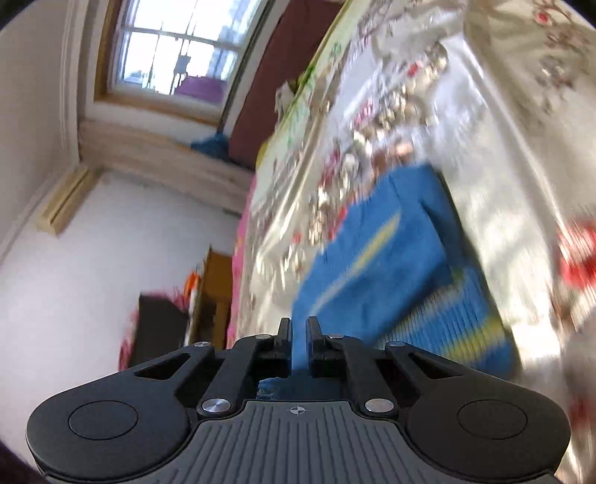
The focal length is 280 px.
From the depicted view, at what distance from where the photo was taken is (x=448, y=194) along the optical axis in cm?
23.8

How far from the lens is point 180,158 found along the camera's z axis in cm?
229.3

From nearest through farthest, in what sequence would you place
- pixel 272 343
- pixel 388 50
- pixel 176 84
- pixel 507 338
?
pixel 272 343
pixel 507 338
pixel 388 50
pixel 176 84

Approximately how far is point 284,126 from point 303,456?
1.328 meters

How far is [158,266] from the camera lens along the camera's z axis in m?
2.095

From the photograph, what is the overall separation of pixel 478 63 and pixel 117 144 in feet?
9.657

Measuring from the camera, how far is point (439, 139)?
25.8 cm

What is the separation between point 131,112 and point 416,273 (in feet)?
9.335

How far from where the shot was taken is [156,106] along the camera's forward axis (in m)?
2.101

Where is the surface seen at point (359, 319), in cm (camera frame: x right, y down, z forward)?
(6.5, 6.7, 29.2)

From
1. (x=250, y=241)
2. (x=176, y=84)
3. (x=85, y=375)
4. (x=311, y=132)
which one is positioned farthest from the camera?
(x=176, y=84)

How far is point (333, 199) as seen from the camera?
48.5 centimetres

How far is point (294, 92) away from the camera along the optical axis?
1.512m

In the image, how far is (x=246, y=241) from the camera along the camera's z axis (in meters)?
1.159

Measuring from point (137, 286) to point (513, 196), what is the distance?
228.4 centimetres

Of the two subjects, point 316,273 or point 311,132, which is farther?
point 311,132

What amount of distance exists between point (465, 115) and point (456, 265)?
0.517 ft

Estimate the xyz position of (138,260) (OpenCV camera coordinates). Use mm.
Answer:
(-1339, 22, 2045)

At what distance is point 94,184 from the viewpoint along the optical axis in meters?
2.219

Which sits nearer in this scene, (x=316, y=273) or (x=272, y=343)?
(x=272, y=343)

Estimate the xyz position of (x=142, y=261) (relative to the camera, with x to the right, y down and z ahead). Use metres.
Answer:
(-1.306, 0.035, 2.054)

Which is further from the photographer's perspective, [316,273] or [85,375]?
[85,375]

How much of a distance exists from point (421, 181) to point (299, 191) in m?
0.464
